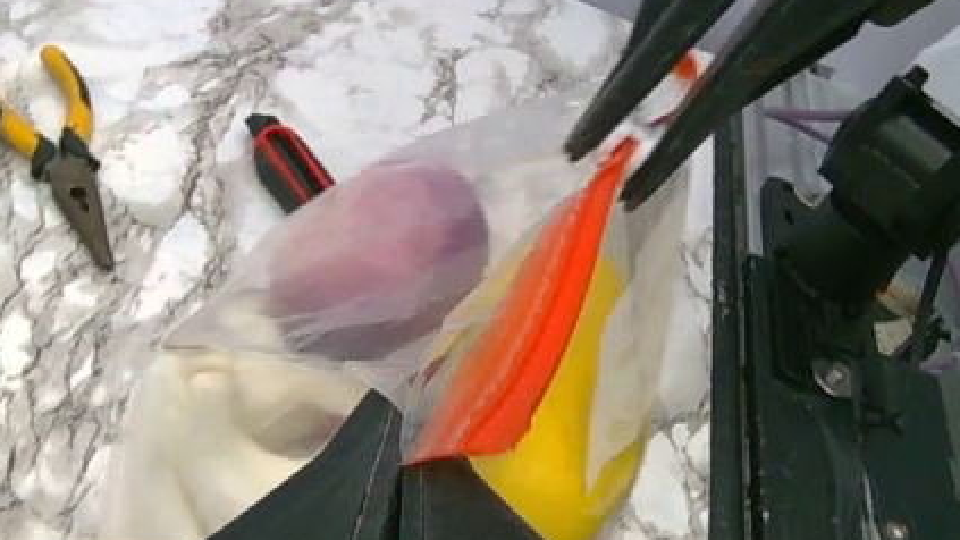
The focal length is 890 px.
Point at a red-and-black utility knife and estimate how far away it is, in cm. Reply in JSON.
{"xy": [287, 162], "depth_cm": 49.2}
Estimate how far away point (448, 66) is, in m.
0.63
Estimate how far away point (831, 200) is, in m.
0.54
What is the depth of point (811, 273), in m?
0.56
